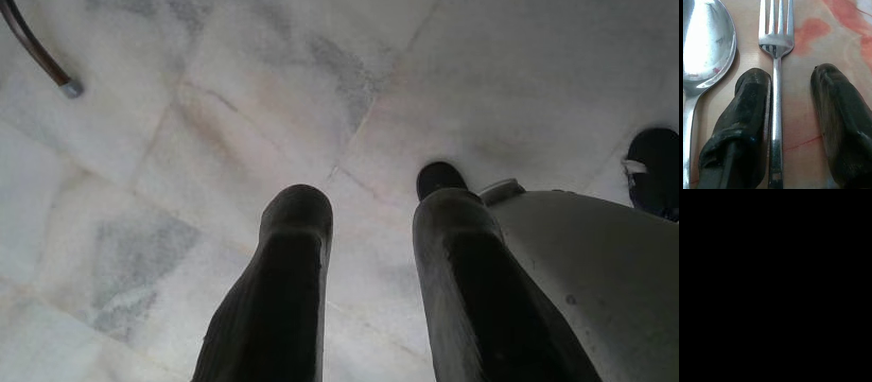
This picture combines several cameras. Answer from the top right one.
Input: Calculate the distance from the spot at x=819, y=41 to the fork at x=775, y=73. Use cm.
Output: 4.4
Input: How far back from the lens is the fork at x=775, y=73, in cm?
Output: 10.3
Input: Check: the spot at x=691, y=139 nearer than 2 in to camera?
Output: nope
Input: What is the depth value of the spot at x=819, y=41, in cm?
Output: 12.3
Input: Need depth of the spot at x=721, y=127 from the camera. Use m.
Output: 0.066
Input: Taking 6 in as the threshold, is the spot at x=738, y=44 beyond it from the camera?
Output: nope
